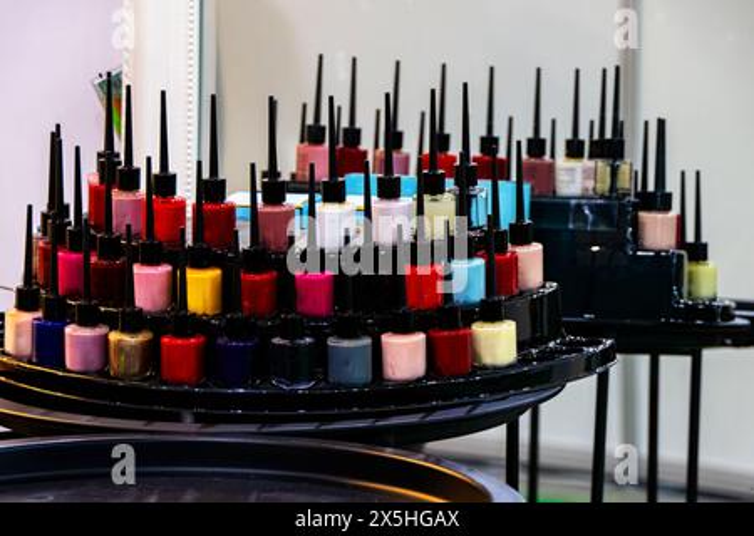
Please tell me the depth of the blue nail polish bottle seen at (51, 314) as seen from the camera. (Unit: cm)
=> Depth: 181 cm.
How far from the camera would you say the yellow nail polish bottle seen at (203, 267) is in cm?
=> Roughly 179 cm.
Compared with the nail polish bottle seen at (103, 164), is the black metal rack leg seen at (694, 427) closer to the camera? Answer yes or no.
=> No
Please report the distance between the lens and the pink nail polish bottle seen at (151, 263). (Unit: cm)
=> Its depth is about 180 cm.
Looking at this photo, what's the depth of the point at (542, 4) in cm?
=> Depth: 290 cm.
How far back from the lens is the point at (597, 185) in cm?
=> Its depth is about 241 cm.
